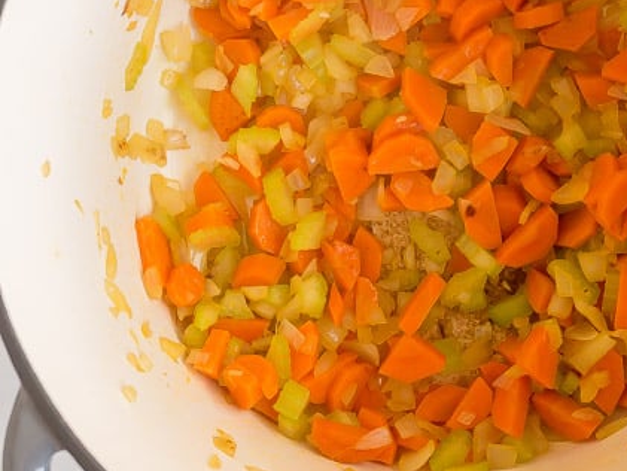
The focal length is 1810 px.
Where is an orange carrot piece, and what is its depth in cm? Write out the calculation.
Position in the image: (154, 255)
Endpoints: (148, 215), (158, 298)
Span in pixels = sqrt((158 - 148)^2 + (298 - 215)^2) = 84 px
Actual span: about 2.6 cm
Depth = focal length * actual span / span in pixels = 1810 * 2.6 / 84 = 56.0 cm
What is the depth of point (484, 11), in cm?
55.5
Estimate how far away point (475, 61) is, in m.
0.558
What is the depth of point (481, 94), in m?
0.556
